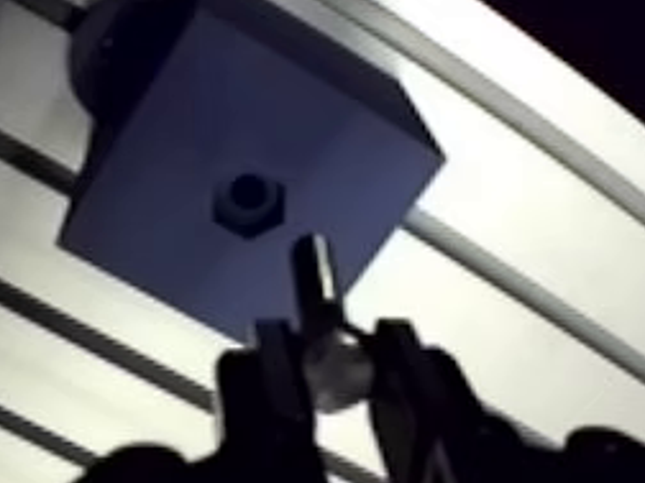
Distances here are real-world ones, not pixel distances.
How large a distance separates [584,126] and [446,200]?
0.055 m

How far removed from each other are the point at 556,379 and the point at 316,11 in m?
0.170

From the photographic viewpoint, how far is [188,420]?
365 mm

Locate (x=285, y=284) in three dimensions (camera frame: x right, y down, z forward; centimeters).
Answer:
(-1.0, 1.2, 26.4)

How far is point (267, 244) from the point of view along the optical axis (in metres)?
0.258

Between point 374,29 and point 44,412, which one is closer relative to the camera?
point 374,29

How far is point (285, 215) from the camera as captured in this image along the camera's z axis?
0.255 meters

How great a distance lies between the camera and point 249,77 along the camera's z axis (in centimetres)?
23.9

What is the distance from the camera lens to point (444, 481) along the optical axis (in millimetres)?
136

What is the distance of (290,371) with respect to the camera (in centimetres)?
15.5

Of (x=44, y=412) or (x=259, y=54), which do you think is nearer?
(x=259, y=54)

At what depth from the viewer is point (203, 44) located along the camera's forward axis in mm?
234

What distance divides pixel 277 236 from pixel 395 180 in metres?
0.034

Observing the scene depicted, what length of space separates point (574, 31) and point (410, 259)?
81.4 cm

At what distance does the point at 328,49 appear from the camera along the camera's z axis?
0.944 ft

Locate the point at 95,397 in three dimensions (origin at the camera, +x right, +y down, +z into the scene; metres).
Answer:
(-0.084, 0.059, 0.358)

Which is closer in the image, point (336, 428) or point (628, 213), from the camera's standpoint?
point (628, 213)

